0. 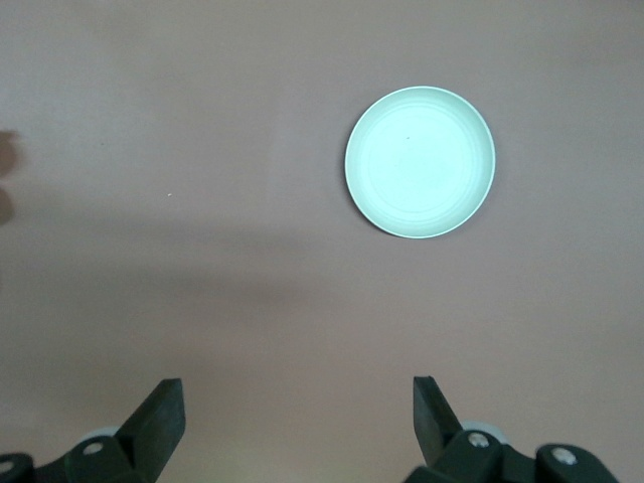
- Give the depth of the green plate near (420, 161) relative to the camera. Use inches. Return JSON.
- {"estimate_in": 23.5}
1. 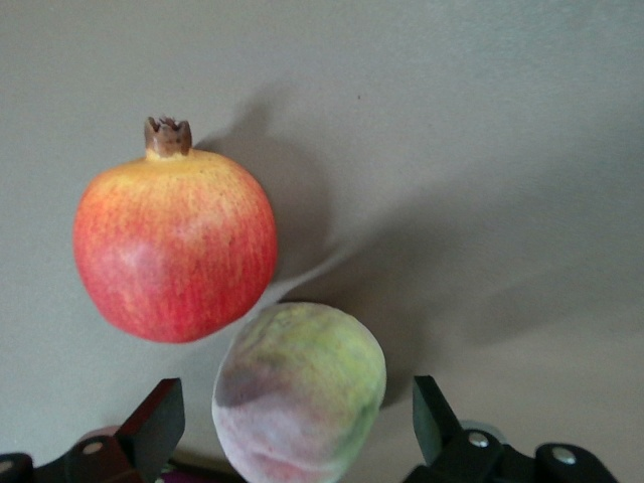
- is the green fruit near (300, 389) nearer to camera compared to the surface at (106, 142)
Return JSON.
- {"estimate": true}
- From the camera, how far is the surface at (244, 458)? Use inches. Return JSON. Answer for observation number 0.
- {"estimate_in": 26.7}
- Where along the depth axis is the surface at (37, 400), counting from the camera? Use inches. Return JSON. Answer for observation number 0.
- {"estimate_in": 26.5}
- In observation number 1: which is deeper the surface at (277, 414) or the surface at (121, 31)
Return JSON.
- {"estimate": "surface at (121, 31)"}
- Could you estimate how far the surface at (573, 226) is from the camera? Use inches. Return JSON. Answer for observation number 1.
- {"estimate_in": 6.2}
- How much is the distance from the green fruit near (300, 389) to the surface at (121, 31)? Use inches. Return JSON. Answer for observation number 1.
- {"estimate_in": 6.9}
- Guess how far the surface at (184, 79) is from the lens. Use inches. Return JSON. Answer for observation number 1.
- {"estimate_in": 6.9}
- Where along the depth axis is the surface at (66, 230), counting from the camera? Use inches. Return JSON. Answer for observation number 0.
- {"estimate_in": 24.8}
